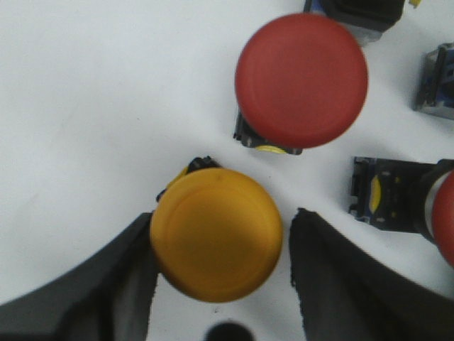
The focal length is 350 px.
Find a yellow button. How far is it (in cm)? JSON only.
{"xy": [216, 229], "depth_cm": 9.9}
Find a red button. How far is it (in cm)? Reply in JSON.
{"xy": [301, 74], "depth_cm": 9.9}
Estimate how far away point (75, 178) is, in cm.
17.3
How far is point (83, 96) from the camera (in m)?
0.172
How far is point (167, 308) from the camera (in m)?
0.175
